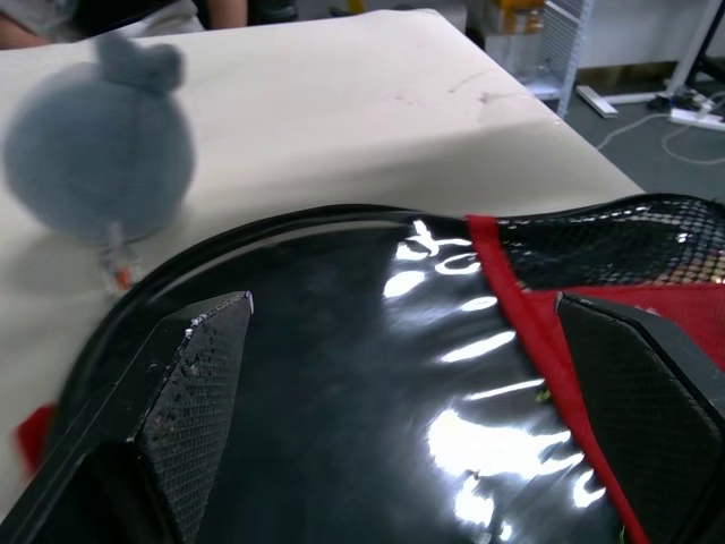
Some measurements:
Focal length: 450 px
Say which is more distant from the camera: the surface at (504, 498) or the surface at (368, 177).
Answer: the surface at (368, 177)
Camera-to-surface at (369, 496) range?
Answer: 5 inches
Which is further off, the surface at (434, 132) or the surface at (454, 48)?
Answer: the surface at (454, 48)
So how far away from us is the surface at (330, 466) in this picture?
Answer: 5 inches
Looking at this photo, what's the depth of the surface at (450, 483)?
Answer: 5 inches
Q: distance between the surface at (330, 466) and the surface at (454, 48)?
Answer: 15 inches
